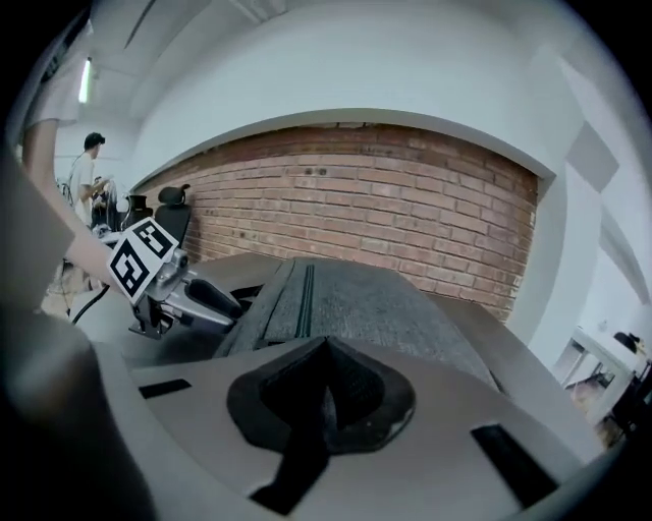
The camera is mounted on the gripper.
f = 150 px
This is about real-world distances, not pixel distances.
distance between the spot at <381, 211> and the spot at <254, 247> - 0.70 metres
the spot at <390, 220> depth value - 0.60 metres
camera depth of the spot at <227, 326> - 0.18 metres
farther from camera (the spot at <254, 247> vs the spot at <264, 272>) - the spot at <254, 247>
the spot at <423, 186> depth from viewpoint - 0.53 metres
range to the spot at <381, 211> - 0.60 metres
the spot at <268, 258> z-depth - 0.75 metres
